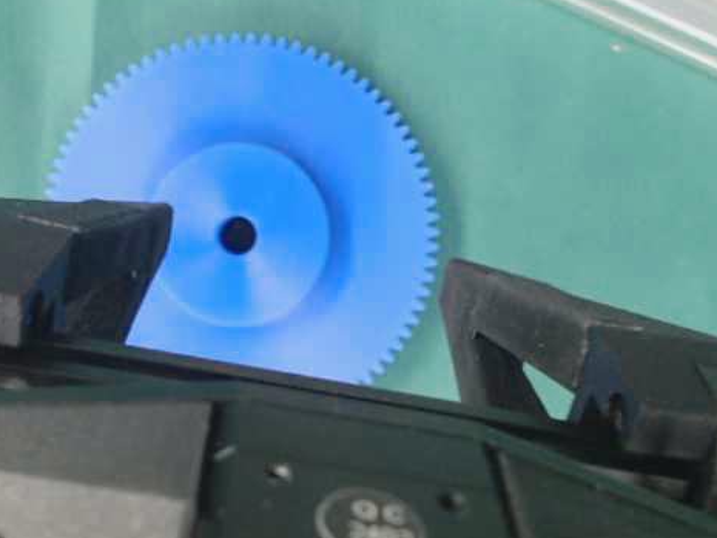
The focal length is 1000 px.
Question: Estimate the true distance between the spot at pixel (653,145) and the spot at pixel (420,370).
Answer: 0.090 metres

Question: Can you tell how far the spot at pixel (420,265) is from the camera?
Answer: 0.285 metres

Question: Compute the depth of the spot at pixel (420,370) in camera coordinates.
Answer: 0.294 metres

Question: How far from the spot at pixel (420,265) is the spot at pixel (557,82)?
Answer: 0.063 metres

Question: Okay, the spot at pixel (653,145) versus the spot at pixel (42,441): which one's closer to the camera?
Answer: the spot at pixel (42,441)

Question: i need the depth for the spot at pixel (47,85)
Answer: 0.293 metres

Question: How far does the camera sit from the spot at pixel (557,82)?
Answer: 0.283 metres

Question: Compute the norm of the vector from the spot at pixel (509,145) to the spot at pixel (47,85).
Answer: 0.135 metres

